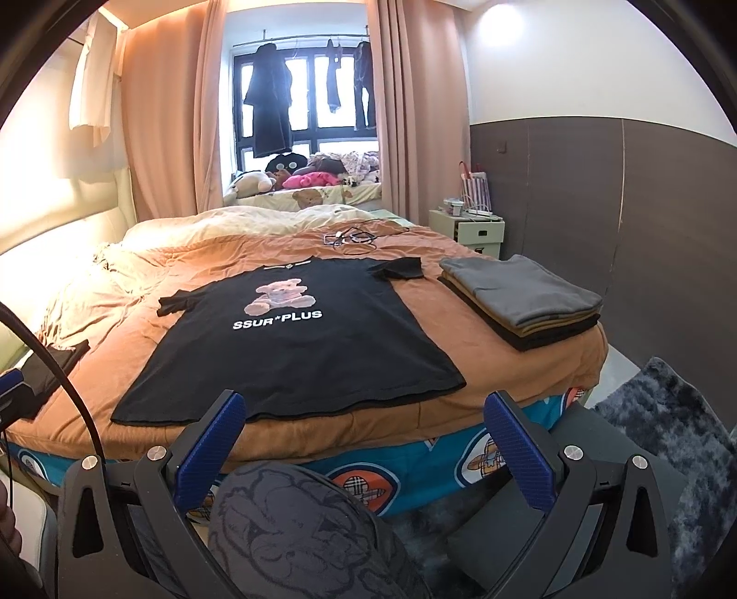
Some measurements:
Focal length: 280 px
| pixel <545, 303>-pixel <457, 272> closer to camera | pixel <545, 303> |
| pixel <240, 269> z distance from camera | 38.3 inches |
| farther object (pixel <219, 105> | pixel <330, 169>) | pixel <330, 169> |
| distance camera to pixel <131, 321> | 25.3 inches |
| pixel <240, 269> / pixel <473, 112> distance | 80.9 inches |
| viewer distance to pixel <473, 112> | 68.1 inches |
